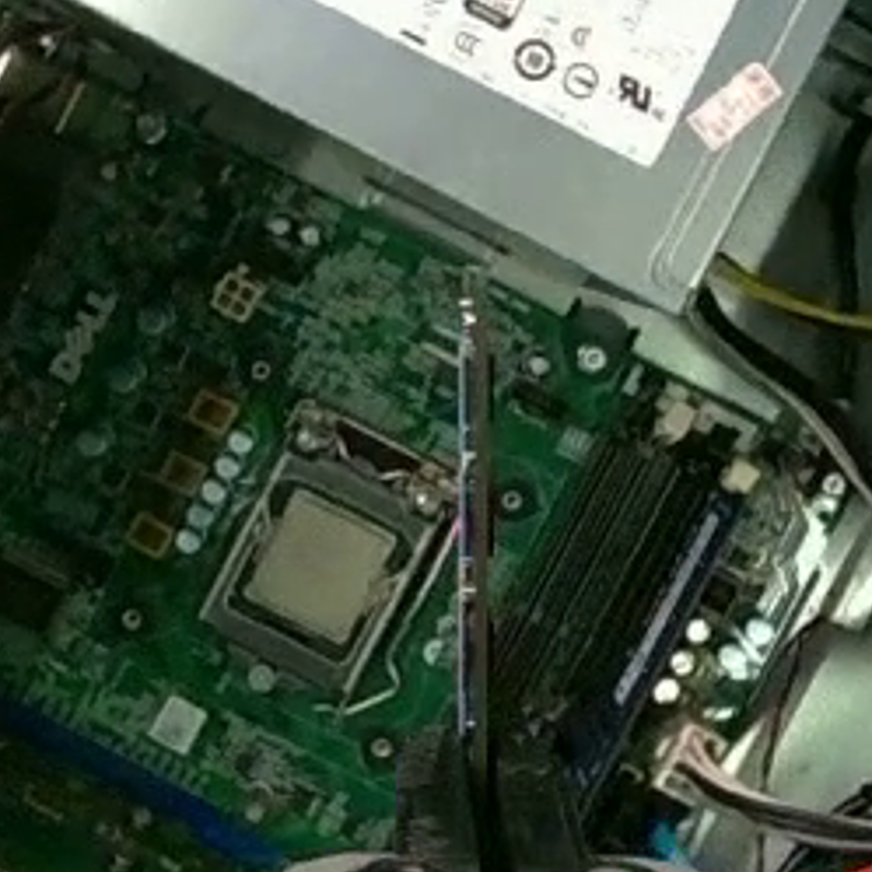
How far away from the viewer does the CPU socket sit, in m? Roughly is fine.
Around 0.36 m.
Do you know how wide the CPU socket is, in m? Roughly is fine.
Around 0.05 m.
